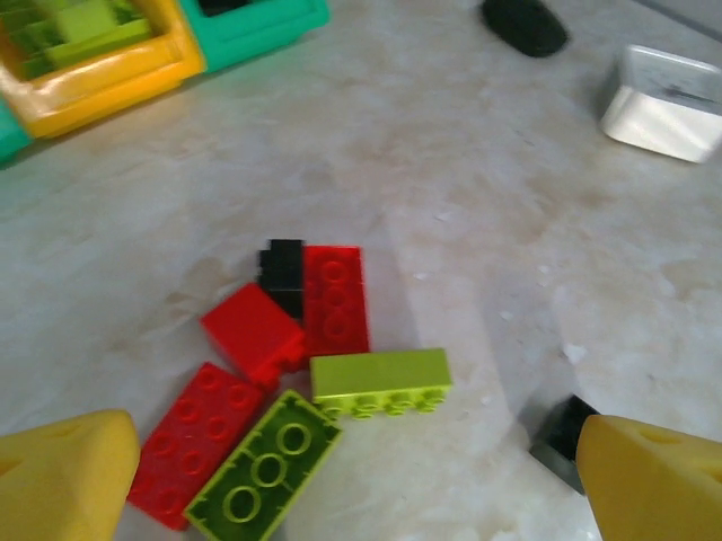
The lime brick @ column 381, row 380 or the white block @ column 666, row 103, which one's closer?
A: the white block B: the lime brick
B
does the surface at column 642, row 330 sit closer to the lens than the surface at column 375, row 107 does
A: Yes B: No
A
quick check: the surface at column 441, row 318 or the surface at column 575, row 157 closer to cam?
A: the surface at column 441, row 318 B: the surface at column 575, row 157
A
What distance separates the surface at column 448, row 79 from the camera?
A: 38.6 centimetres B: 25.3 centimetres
A
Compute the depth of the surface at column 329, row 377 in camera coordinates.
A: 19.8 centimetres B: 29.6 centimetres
A
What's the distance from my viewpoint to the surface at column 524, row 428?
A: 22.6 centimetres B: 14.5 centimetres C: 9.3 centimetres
A
